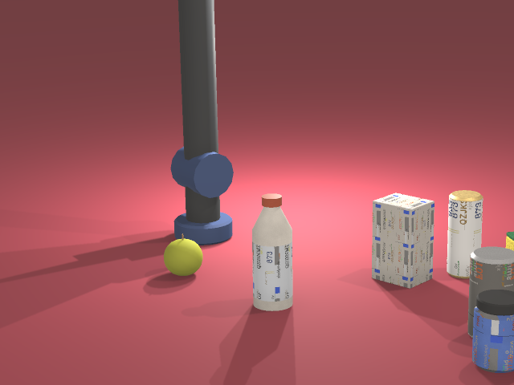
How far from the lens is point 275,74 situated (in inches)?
146.74

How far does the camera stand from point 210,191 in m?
2.058

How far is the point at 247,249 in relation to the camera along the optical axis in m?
2.049

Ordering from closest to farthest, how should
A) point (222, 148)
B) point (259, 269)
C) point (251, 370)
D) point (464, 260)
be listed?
point (251, 370) → point (259, 269) → point (464, 260) → point (222, 148)

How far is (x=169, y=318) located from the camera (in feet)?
5.734

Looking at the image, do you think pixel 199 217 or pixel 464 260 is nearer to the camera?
pixel 464 260

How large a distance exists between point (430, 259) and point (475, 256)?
10.06 inches

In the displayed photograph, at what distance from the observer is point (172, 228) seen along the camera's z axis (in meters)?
2.176

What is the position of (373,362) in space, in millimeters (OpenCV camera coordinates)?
(156, 227, 1584)

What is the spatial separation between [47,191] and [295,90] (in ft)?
3.934

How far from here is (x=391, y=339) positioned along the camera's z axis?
1657 mm

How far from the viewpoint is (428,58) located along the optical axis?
398.3cm

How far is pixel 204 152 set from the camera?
80.74 inches

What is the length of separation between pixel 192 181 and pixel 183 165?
0.040m

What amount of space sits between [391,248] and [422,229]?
56 mm

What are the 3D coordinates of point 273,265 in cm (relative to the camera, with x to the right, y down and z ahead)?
(2.4, 10.8, 175.0)

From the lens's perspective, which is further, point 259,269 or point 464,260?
point 464,260
